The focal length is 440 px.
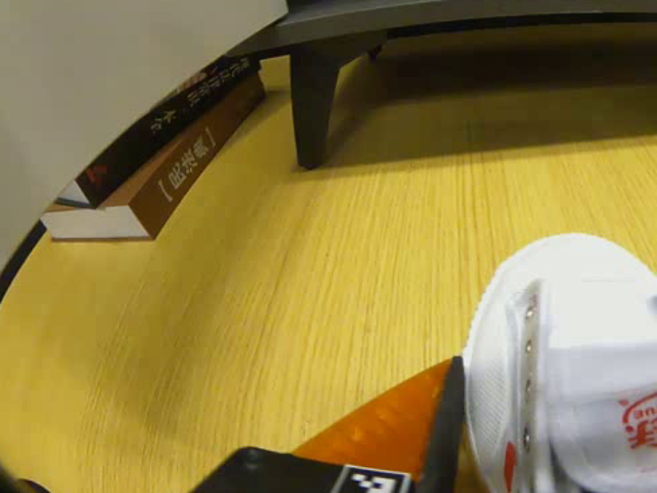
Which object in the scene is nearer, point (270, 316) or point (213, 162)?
point (270, 316)

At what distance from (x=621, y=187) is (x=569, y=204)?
37 millimetres

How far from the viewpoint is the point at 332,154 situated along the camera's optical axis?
0.334m

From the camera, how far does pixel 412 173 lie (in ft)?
0.927

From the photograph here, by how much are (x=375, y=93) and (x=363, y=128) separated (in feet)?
0.246

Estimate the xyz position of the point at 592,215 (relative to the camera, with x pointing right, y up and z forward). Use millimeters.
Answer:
(142, 17, 201)

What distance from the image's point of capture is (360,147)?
32.8cm

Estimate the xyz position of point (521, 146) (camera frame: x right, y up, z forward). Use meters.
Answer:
(0.131, 0.078, 0.266)

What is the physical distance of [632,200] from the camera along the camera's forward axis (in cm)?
19.6

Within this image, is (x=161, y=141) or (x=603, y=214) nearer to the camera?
(x=603, y=214)

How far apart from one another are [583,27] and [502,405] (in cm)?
53.4

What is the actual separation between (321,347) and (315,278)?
49 millimetres

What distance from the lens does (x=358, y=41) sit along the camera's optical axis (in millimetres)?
252

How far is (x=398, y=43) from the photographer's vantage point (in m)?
0.505

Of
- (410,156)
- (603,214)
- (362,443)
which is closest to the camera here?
(362,443)

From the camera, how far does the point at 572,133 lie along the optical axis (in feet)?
0.851

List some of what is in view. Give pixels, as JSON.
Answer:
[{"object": "white shoe", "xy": [615, 389]}]

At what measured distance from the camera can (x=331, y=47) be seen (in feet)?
0.834
